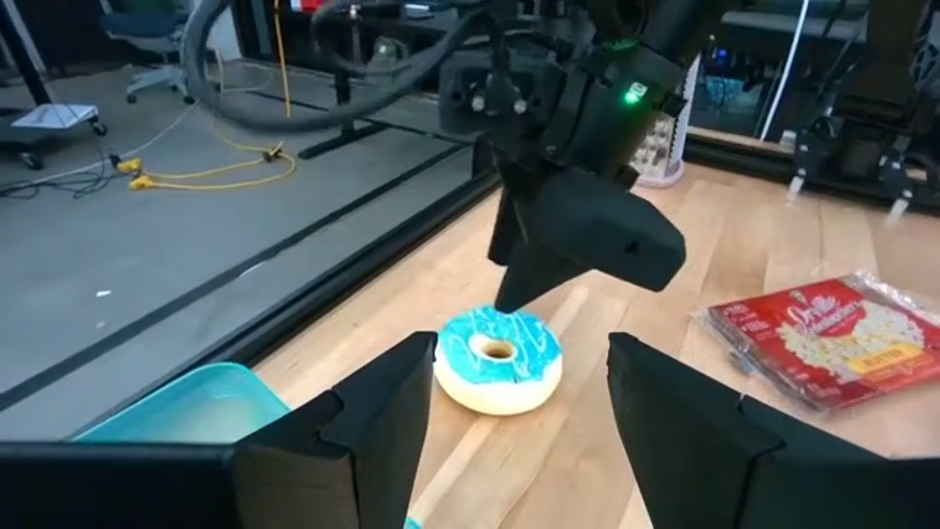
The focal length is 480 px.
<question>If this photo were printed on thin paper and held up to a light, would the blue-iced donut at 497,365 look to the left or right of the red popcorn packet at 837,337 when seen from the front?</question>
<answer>left</answer>
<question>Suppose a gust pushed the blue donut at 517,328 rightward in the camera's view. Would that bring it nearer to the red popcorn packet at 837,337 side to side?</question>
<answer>yes</answer>
